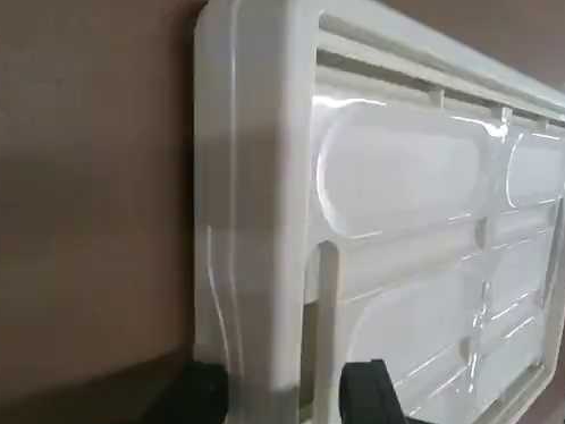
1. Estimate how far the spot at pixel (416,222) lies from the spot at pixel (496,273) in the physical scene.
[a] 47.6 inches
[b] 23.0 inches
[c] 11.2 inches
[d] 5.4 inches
d
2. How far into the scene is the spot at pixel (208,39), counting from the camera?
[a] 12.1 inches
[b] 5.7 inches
b
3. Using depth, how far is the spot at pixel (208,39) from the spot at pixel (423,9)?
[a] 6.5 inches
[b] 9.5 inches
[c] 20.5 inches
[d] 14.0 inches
a
